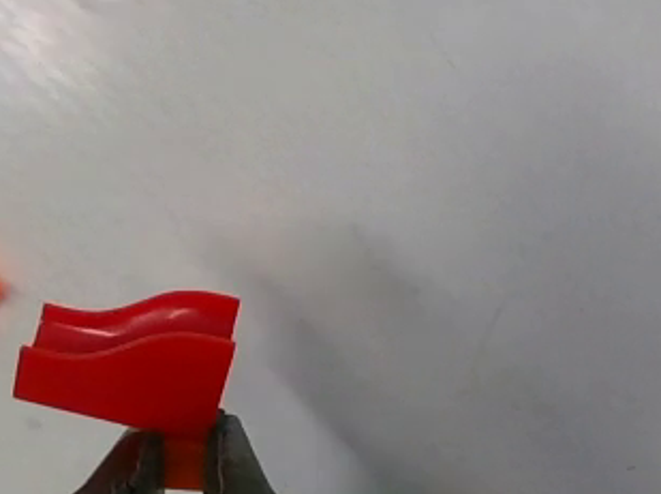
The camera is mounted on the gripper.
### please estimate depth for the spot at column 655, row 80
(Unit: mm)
About 167 mm.

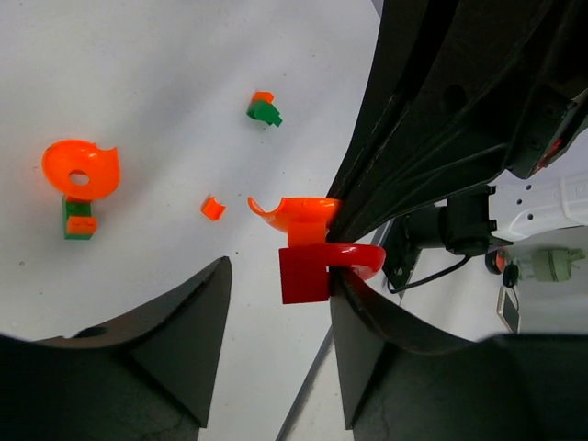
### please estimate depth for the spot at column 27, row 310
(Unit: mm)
About 230 mm.

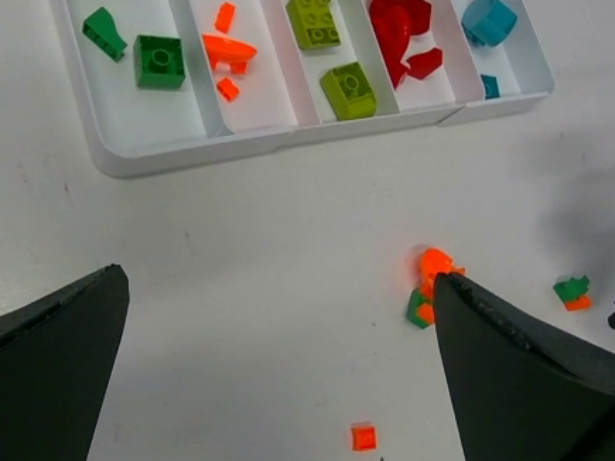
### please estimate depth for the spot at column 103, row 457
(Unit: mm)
About 340 mm.

